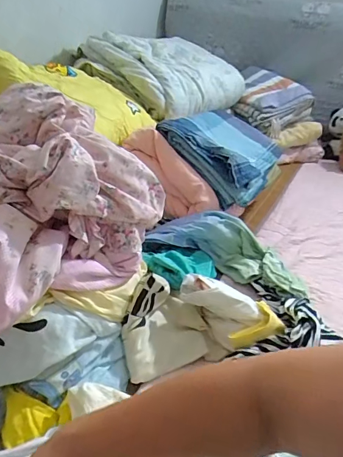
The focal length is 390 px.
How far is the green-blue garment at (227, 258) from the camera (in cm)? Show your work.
Endpoints: (152, 229), (308, 296)
True span ≈ 37.6 cm
Span in pixels = √((308 - 152)² + (296 - 229)²) = 170 px
Depth = focal length · true span / span in pixels = 390 · 37.6 / 170 = 86.3 cm
